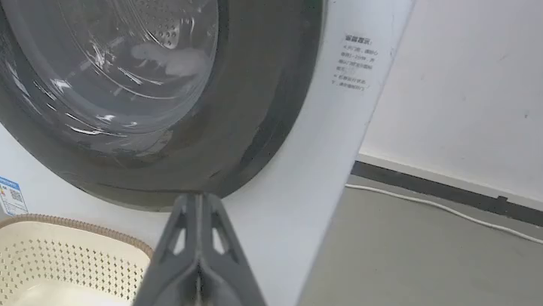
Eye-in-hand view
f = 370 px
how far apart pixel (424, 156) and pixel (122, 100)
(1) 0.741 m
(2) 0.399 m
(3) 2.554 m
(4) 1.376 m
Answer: 1
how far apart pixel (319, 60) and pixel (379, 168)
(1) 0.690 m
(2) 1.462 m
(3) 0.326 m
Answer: 1
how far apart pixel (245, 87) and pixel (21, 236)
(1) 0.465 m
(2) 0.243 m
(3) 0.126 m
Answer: 1
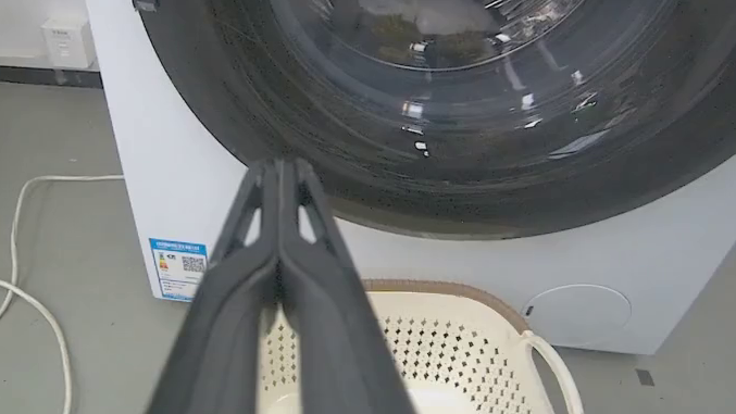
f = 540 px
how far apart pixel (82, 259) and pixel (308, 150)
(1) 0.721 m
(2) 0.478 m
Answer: 2
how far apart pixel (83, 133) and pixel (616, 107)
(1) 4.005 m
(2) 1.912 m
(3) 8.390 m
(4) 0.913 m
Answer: 4
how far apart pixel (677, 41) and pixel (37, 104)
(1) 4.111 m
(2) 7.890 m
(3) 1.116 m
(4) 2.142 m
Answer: 3
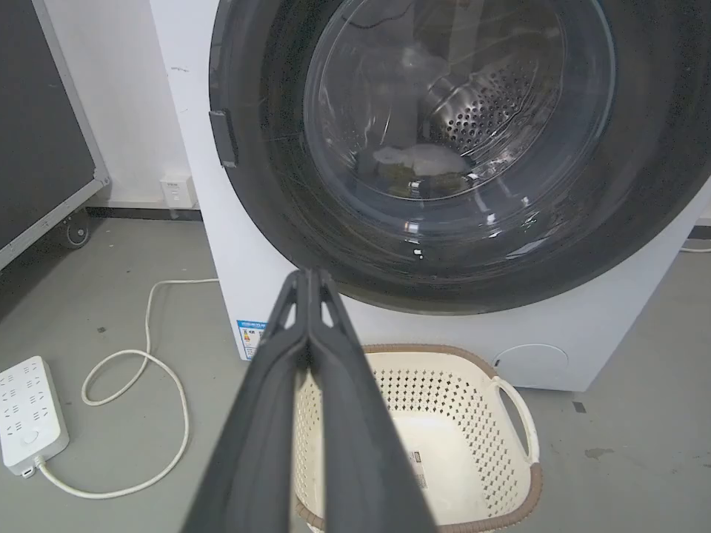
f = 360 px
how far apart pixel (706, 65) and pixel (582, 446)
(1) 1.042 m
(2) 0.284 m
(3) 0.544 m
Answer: 3
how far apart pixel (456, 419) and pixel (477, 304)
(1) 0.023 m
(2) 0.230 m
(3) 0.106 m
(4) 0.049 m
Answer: 2
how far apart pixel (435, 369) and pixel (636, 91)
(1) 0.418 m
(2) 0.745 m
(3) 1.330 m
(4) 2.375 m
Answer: 1
